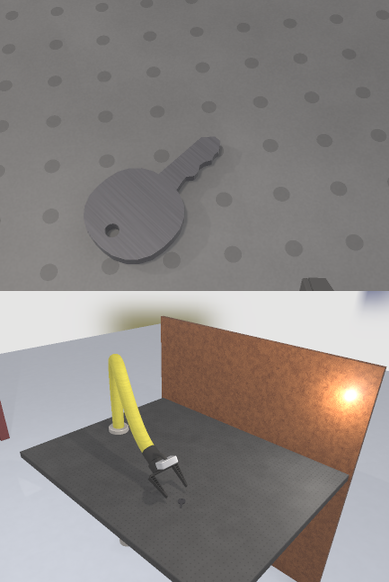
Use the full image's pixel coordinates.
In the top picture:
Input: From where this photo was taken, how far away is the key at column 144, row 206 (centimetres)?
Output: 13.1 centimetres
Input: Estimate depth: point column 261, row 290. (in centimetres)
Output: 12.2 centimetres
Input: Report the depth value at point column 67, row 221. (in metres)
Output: 0.132 metres
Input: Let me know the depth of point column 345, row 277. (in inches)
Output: 4.9 inches
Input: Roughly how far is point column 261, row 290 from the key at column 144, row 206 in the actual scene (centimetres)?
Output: 3.8 centimetres
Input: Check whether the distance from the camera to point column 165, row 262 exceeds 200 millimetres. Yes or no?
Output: No
